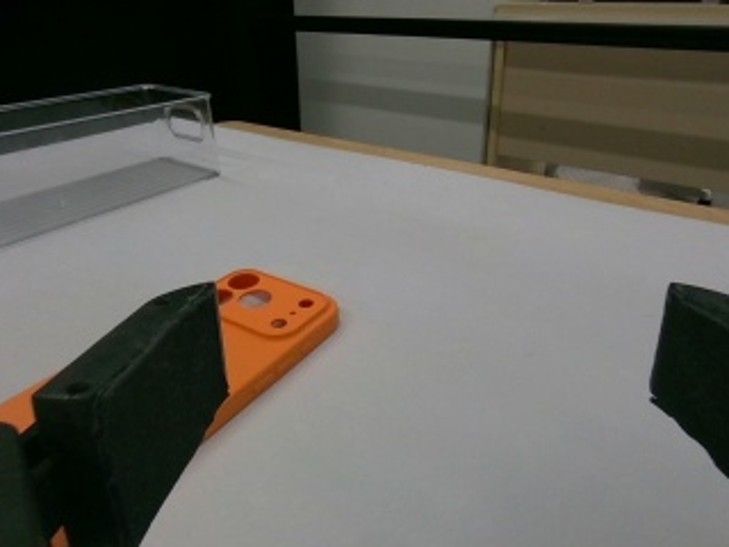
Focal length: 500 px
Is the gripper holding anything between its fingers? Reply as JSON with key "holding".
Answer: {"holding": false}
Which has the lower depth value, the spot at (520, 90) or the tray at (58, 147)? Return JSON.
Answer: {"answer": "tray at (58, 147)"}
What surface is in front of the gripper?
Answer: A white tabletop
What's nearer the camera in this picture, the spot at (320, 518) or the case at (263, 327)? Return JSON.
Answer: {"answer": "spot at (320, 518)"}
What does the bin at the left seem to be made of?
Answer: Clear plastic
